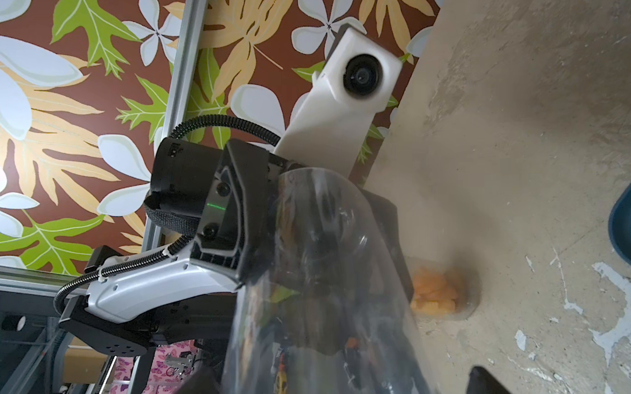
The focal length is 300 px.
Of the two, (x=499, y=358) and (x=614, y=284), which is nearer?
(x=614, y=284)

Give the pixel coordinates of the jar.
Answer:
(318, 293)

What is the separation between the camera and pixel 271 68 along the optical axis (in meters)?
0.612

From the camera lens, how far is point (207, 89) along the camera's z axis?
1.985 ft

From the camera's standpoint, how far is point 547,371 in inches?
10.06

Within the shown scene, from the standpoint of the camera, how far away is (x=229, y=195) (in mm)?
159

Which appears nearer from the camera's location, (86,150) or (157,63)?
(157,63)

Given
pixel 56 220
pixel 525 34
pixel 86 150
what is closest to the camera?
pixel 525 34

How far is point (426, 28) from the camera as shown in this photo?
0.636 metres

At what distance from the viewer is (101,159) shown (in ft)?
2.033

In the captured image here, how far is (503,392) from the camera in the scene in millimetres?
75

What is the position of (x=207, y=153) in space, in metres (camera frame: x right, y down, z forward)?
(-0.083, -0.031, 0.246)

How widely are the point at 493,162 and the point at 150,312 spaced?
1.569 feet

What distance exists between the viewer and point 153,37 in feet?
1.825

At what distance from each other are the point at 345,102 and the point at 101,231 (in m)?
0.696

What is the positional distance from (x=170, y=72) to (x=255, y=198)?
0.555 meters

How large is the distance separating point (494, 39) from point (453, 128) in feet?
0.398

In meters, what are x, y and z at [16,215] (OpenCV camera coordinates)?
(-0.573, 0.036, 0.634)
